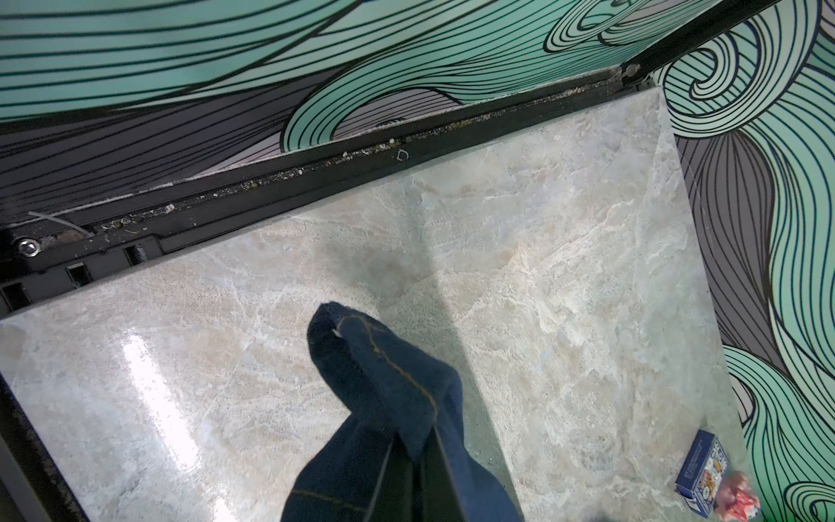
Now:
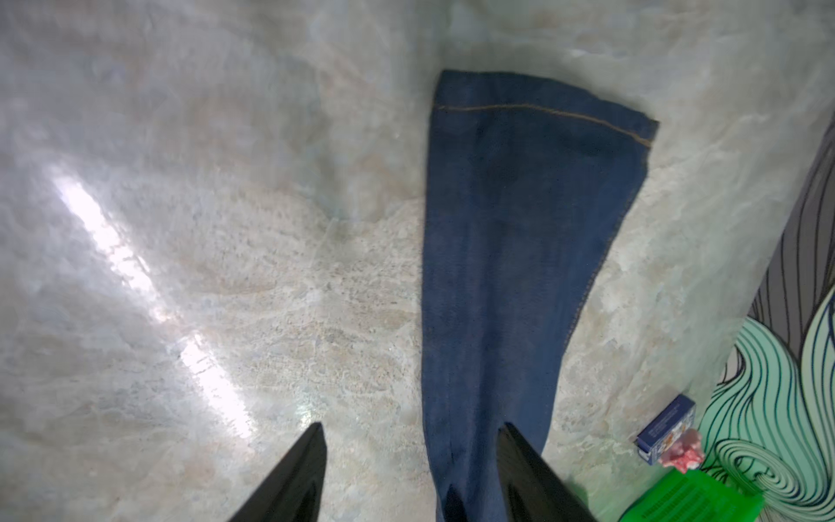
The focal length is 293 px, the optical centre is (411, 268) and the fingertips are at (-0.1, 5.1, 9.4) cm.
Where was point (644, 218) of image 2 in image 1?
[573, 274]
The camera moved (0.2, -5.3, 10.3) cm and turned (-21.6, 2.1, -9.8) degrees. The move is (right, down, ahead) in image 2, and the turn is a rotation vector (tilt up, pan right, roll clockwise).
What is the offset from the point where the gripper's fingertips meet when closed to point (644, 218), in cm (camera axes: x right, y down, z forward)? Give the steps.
Same point in image 1: (573, 274)
Lens distortion: small
Without the rotation = (573, 274) rotated by (21.6, -2.1, 9.8) degrees = (573, 189)
Disparity in x = 573 - 644 = -71 px
Pixels from centre = 573 - 411 = 162 px
Depth = (focal length * move right - pixels from centre * move ahead) / disparity = (293 * 0.2 - 162 * 10.3) / (-71) = (58.6 - 1668.6) / (-71) = -1610 / (-71) = 22.7 cm
Right of the camera: about 18.2 cm
Down from the camera: about -3.7 cm
Offset = (right, down, depth) - fingertips = (18.2, -3.7, 22.7) - (-0.1, 5.1, 9.4) = (18.3, -8.8, 13.3) cm
Between the fingers? no
